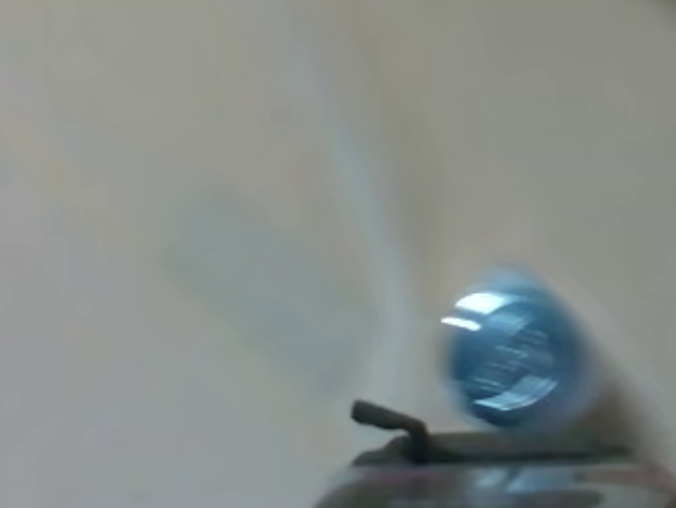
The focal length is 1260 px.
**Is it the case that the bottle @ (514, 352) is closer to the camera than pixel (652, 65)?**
Yes

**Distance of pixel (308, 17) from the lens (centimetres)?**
36.7 centimetres

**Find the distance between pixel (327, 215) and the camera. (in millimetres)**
365 millimetres

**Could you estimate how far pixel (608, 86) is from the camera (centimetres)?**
35.2 centimetres

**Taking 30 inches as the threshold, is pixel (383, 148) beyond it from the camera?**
No

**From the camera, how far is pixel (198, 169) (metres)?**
0.371 metres

